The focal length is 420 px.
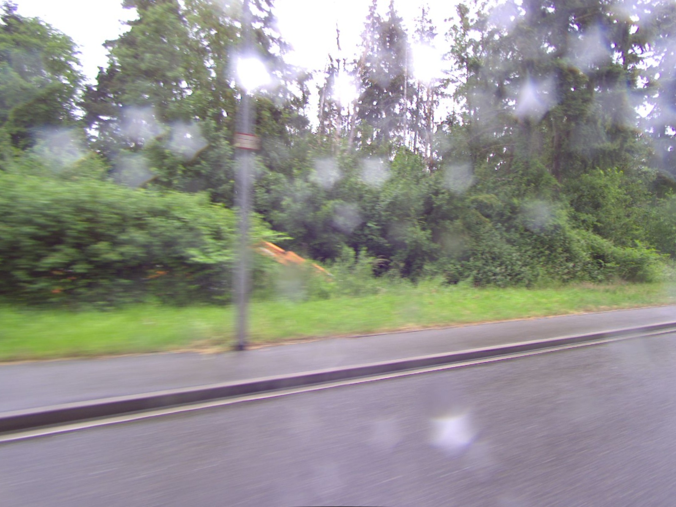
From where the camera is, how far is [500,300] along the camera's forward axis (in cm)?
1024

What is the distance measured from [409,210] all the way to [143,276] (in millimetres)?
11075

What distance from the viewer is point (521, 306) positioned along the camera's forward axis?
9767 millimetres

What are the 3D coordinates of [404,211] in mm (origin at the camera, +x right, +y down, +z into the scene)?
(2893, -1747, 18072)

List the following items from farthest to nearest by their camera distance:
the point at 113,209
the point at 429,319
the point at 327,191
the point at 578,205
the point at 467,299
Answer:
the point at 578,205 > the point at 327,191 > the point at 467,299 > the point at 113,209 > the point at 429,319

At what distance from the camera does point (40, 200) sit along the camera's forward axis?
7.88 metres

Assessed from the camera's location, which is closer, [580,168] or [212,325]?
[212,325]

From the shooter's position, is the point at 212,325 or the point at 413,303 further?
the point at 413,303

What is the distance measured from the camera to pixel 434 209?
1779cm

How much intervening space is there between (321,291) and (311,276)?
0.54m

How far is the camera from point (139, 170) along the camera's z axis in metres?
18.9

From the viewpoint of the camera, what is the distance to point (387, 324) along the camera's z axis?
7.53m

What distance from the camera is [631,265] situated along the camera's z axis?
66.9 feet

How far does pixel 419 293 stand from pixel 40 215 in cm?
874

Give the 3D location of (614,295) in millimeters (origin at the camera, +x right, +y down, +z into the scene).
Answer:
(8457, 1246, 12605)

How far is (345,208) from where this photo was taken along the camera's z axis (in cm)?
1825

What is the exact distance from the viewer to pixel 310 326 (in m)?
6.83

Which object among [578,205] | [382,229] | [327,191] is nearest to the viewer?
[327,191]

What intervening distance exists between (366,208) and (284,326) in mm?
11529

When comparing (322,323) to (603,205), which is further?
(603,205)

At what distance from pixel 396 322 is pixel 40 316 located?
5855 millimetres

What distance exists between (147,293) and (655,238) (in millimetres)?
33328

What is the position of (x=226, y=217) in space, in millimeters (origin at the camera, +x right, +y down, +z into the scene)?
(-2801, -861, 10469)
